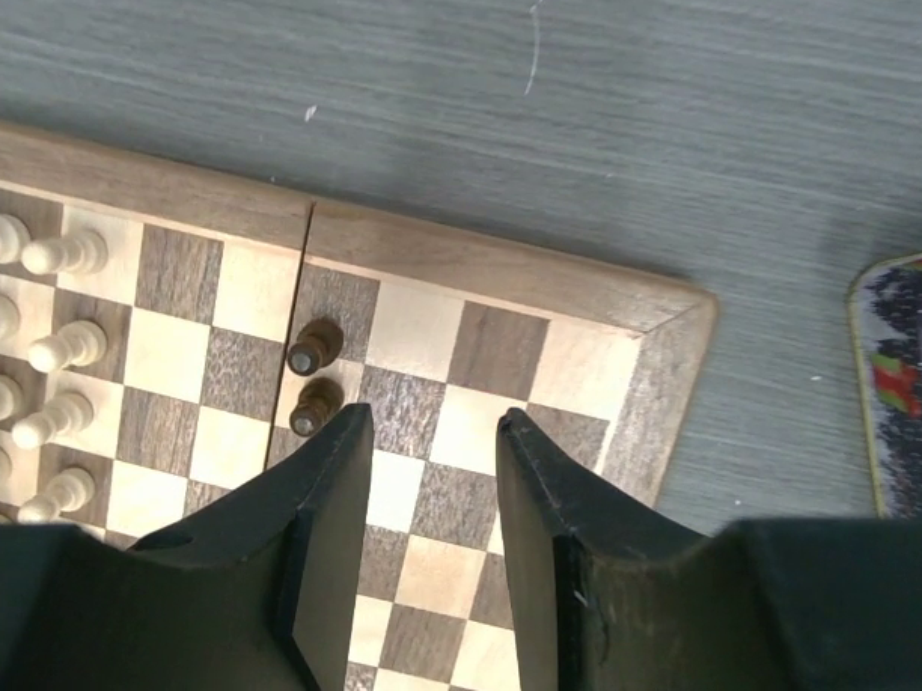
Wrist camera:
Give the horizontal offset in the image from the fingertips to the dark pawn at (315, 348).
For the dark pawn at (315, 348): 4 cm to the left.
How far ahead of the fingertips is the dark pawn at (315, 348), measured along the gripper's pointing direction?
5 cm along the approach axis.
